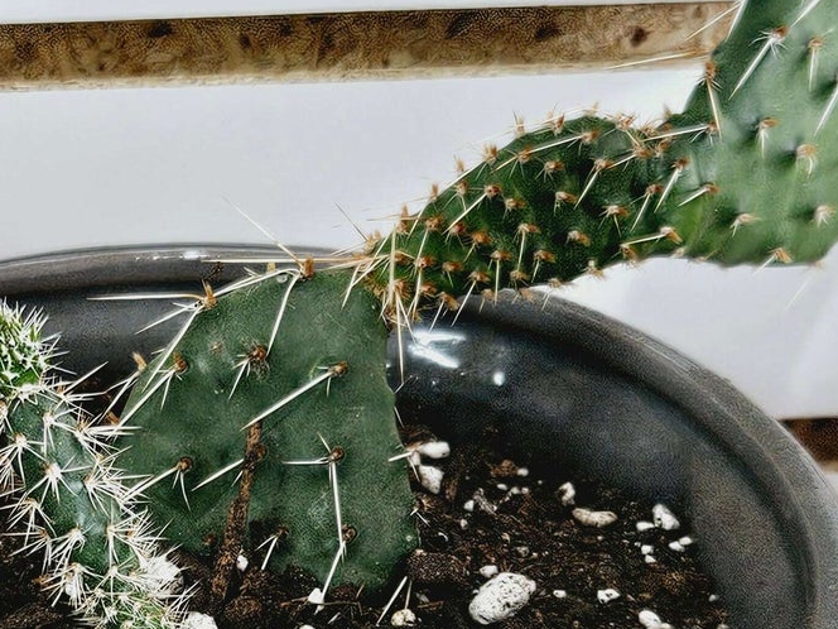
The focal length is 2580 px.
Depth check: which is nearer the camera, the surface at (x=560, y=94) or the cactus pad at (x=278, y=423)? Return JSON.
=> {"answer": "cactus pad at (x=278, y=423)"}
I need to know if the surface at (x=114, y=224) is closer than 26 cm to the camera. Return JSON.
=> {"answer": false}
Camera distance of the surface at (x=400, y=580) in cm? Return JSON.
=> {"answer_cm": 43.7}
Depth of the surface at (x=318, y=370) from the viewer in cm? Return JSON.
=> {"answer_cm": 42.0}
